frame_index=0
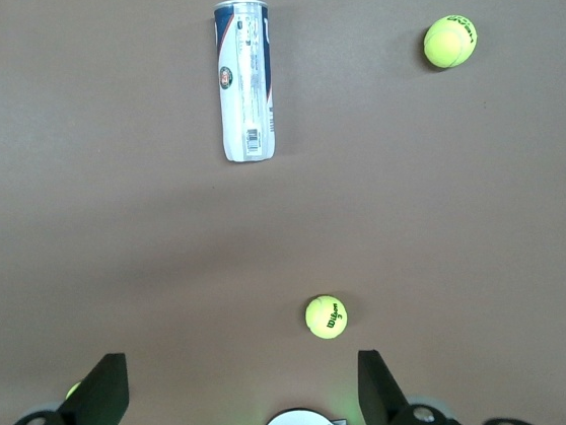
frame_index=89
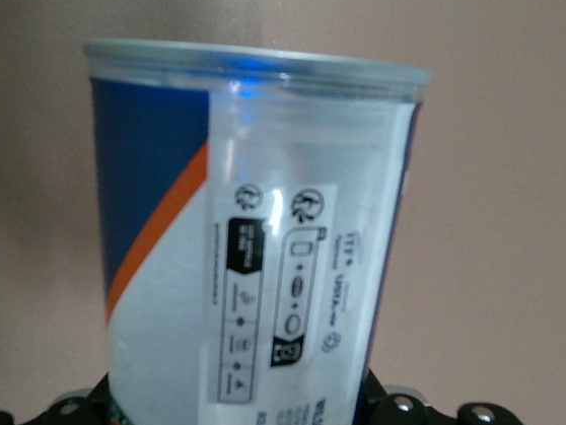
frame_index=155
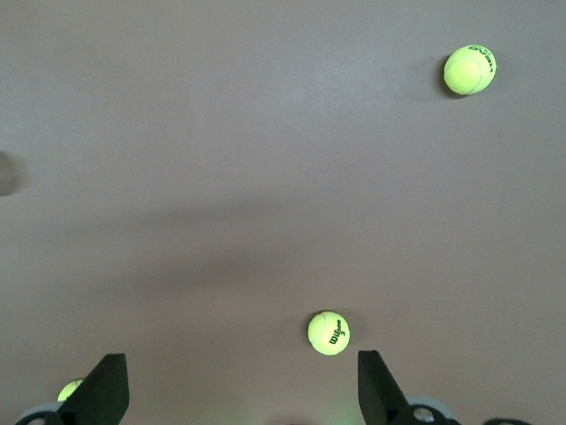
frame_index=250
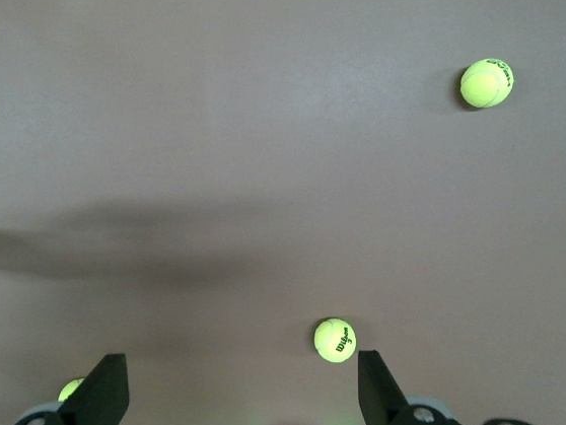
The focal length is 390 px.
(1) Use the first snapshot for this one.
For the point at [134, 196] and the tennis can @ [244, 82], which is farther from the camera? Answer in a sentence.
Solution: The point at [134, 196] sits farther back.
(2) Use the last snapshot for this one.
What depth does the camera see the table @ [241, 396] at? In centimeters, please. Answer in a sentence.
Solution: The camera is 70.9 centimeters from the table @ [241, 396].
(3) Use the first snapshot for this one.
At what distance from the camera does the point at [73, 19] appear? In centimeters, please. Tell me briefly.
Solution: Depth: 56.2 centimeters.
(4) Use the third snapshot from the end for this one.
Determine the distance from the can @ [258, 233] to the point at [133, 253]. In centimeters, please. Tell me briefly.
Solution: About 2.9 centimeters, straight-line.
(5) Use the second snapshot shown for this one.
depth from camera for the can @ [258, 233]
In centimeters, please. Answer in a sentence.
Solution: The camera is 7.8 centimeters from the can @ [258, 233].
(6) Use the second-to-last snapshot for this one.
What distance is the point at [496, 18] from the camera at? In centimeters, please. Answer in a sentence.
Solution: Its depth is about 58.2 centimeters.
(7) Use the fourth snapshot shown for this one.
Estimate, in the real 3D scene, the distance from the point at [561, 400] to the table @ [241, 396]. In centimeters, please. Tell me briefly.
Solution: 56.7 centimeters
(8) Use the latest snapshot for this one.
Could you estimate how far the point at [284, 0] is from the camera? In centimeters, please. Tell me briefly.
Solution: About 57.6 centimeters from the camera.
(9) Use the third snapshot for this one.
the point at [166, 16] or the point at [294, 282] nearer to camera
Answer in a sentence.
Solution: The point at [166, 16] is nearer the lens.
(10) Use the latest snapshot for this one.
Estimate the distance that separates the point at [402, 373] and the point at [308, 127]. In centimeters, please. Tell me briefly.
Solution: ~46.0 centimeters
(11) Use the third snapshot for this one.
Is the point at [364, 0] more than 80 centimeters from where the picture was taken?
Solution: nope
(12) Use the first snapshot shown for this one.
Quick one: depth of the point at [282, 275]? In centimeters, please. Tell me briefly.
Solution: Roughly 67.0 centimeters from the viewpoint.
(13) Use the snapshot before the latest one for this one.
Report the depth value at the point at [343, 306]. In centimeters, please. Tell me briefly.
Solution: About 67.7 centimeters.
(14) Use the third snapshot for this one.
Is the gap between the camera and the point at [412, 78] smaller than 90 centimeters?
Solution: yep
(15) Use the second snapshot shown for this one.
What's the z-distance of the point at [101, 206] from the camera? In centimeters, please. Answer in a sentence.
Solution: The camera is 9.2 centimeters from the point at [101, 206].
